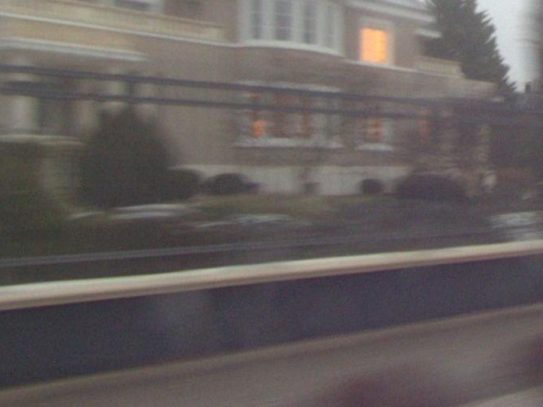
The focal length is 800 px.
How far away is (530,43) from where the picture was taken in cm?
1007

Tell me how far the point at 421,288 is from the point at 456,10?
63.0 metres

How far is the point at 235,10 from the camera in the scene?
1133 inches

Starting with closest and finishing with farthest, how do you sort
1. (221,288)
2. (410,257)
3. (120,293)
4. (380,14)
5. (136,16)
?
1. (120,293)
2. (221,288)
3. (410,257)
4. (136,16)
5. (380,14)

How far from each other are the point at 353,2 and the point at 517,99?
24.7m

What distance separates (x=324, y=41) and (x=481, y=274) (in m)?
23.1

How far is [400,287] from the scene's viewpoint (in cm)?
691

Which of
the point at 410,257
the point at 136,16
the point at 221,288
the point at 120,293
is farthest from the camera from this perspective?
the point at 136,16

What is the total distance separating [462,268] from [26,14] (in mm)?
20332

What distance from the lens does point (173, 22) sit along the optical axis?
27535 mm

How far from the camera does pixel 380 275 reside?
6.76m

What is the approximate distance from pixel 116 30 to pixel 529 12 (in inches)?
641

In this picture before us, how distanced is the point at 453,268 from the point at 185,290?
2595mm

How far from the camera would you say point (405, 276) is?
6869mm

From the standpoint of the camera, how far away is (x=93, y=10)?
28.5m

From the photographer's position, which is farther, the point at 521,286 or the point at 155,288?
the point at 521,286

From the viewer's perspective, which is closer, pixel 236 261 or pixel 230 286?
pixel 230 286

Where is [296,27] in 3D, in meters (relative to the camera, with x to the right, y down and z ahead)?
(0.92, -6.06, 28.79)

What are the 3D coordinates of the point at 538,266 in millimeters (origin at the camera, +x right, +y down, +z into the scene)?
(2684, 625, 7769)

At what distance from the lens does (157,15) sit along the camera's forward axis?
88.9ft

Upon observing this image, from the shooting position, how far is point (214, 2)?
28823 millimetres

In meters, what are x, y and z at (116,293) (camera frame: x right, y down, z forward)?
(-0.98, 0.56, 5.57)
